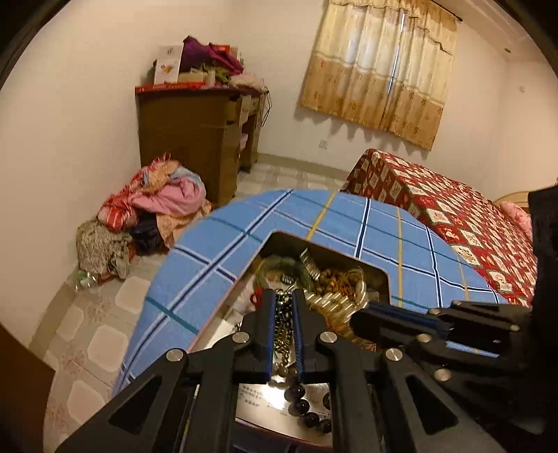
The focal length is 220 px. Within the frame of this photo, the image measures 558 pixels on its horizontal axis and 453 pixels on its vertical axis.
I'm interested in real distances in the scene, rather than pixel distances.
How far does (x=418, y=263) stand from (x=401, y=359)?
326 mm

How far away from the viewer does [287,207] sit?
1.223 ft

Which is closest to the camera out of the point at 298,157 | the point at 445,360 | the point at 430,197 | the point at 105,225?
the point at 445,360

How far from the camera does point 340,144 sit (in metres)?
2.028

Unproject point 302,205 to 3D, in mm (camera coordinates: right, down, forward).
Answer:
(38, -64, 387)

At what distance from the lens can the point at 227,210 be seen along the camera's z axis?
0.332 meters

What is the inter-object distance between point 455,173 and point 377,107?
4.276 feet

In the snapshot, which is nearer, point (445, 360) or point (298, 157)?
point (445, 360)

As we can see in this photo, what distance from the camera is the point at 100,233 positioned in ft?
2.401

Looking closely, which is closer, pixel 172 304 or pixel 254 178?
pixel 172 304

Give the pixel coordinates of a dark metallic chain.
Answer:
(283, 324)

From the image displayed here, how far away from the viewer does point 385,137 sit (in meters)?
1.893

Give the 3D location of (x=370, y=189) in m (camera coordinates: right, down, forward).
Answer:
(0.510, -0.292, 1.140)

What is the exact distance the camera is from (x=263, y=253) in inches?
9.45

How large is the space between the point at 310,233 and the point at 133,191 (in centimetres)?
101.2

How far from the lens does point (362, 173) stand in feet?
4.304

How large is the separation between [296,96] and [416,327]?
220.6 centimetres

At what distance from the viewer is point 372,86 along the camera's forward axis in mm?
1522
